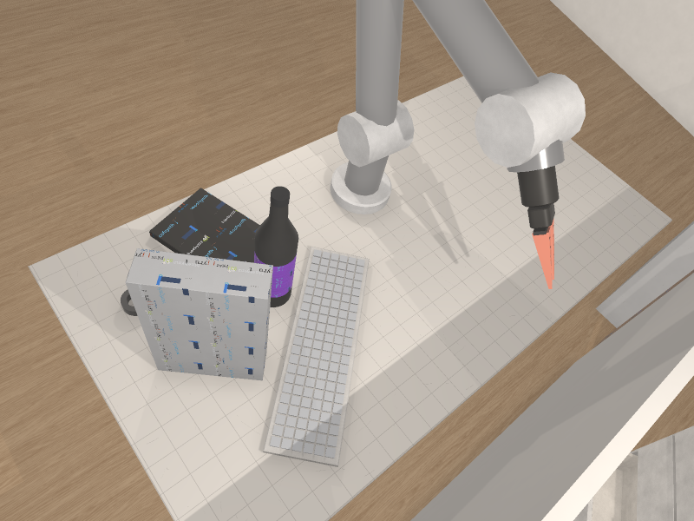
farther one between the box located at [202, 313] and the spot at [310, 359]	The spot at [310, 359]
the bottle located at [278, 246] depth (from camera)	87 cm
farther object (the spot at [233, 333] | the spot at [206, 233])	The spot at [206, 233]
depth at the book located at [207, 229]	109 cm
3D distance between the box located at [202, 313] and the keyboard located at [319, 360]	30 cm
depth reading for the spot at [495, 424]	171 cm
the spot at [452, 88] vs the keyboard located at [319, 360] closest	The keyboard located at [319, 360]
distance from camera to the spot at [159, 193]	202 cm
